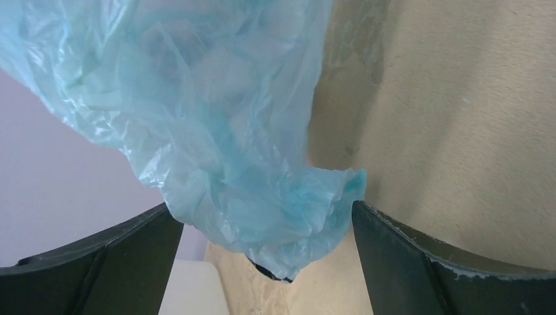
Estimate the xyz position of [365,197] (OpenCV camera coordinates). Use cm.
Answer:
(5.8, 2.6, 19.7)

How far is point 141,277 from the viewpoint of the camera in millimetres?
101

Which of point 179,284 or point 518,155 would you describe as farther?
point 179,284

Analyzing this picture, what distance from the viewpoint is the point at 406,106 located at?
0.576ft

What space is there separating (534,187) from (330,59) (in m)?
0.193

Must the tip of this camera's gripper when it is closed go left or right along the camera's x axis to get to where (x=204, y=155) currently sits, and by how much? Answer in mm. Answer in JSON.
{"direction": "left", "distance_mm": 23}

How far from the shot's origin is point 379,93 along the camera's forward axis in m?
0.199

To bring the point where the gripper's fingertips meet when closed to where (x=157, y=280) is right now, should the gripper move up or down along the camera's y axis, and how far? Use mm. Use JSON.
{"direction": "down", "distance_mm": 25}

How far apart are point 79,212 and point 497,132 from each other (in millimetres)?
634

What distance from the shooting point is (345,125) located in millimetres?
229

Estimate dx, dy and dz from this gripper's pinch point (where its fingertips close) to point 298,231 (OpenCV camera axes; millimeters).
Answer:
(16, 10, -13)

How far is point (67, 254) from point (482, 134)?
0.552ft

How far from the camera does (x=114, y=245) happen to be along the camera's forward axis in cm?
8.5

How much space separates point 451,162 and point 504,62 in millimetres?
51

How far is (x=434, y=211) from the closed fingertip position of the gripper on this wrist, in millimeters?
89

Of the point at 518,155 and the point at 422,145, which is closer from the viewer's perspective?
the point at 518,155

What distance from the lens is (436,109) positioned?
156 mm

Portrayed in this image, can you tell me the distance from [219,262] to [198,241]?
155 millimetres

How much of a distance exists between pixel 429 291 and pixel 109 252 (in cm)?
9.0

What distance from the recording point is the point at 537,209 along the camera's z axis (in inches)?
4.34

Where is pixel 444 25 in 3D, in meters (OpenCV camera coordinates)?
(0.092, -0.077, 0.159)

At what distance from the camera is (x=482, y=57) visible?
13.7 centimetres

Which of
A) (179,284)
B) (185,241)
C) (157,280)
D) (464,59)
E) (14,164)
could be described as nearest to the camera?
(157,280)

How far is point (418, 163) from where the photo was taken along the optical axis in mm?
162

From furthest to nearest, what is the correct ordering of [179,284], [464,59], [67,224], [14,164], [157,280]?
[67,224] > [14,164] > [179,284] > [464,59] > [157,280]

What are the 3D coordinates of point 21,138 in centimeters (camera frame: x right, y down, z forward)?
(-42.2, -3.4, 45.0)

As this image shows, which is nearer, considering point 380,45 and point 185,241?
point 380,45
